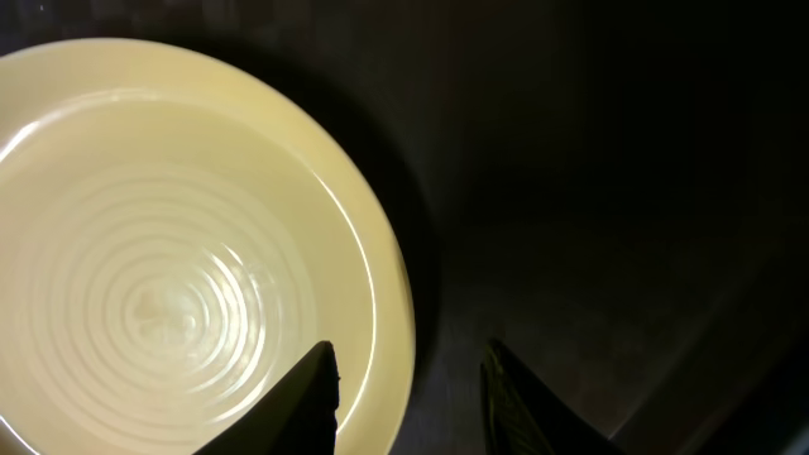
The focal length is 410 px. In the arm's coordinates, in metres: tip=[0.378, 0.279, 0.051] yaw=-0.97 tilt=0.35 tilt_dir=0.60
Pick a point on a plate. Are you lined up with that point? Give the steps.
Plate: at (200, 257)
Going straight down, the gripper lands at: (400, 315)
Error right in the picture ≈ -0.073 m
Error up in the picture ≈ 0.019 m
Picture right, in the arm's axes = (cos(yaw), sin(yaw)) = (cos(-0.97), sin(-0.97)) = (0.565, -0.825)
Picture up, in the arm's axes = (-sin(yaw), cos(yaw)) = (0.825, 0.565)
Move = error right × picture right + error up × picture up = -0.073 × (0.565, -0.825) + 0.019 × (0.825, 0.565) = (-0.026, 0.071) m
Goal = tip + move = (0.378, 0.279) + (-0.026, 0.071) = (0.352, 0.350) m
Distance to move = √((-0.026)² + 0.071²) = 0.076 m
Lined up (within 0.02 m)? 0.076 ≥ 0.02, so no
